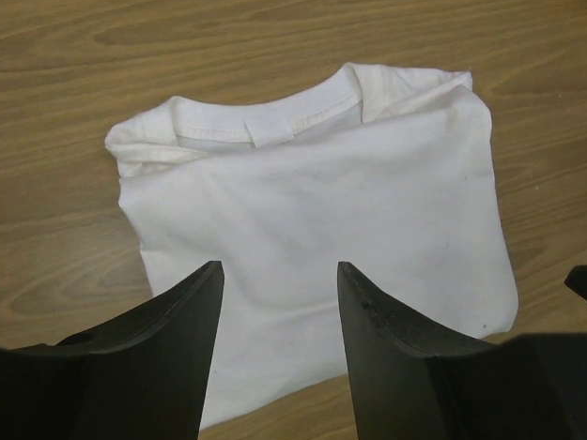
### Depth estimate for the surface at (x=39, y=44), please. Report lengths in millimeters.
255 mm

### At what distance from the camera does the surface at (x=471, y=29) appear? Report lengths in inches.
12.5 in

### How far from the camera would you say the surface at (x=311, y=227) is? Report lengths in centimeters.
24.9 cm

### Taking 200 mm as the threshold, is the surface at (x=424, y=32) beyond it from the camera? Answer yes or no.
yes

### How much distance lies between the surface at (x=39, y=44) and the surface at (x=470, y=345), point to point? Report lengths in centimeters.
31.7 cm

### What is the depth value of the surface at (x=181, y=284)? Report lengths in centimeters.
11.6 cm

